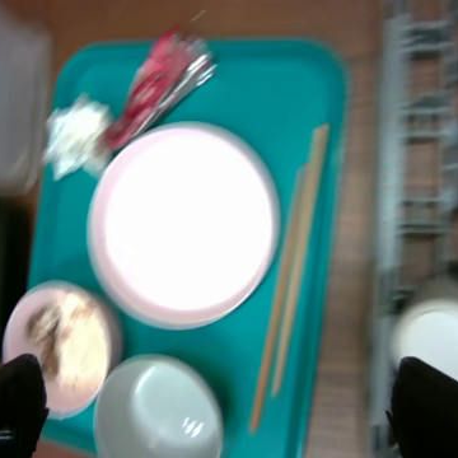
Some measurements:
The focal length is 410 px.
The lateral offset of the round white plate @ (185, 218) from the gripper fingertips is 0.032 m to the left.
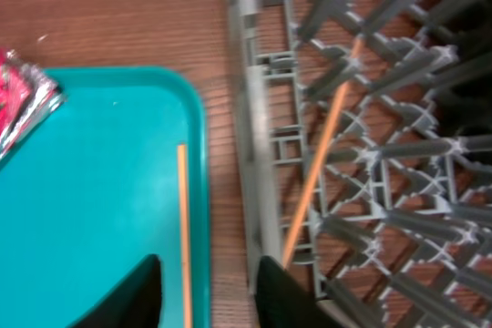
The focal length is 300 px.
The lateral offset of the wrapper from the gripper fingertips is 0.161 m to the left.
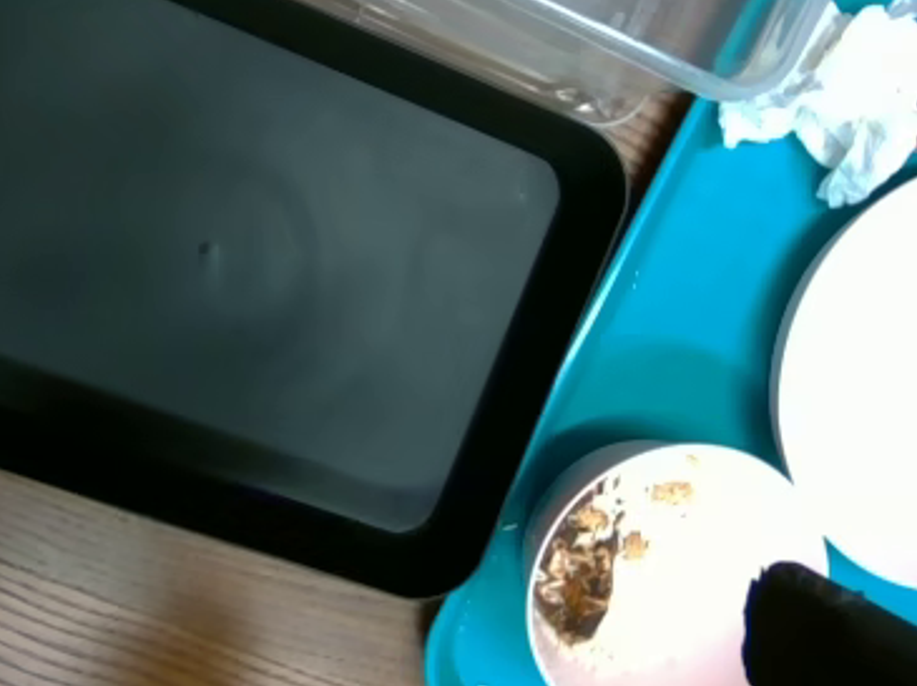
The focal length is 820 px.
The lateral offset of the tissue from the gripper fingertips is 0.187 m to the right.
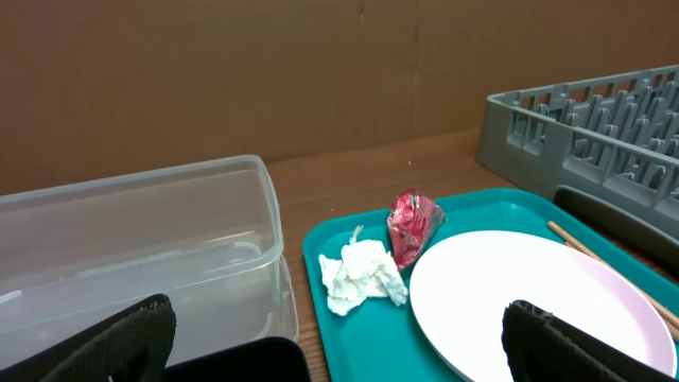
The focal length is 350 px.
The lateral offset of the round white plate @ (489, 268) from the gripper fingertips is 0.145 m to the right.
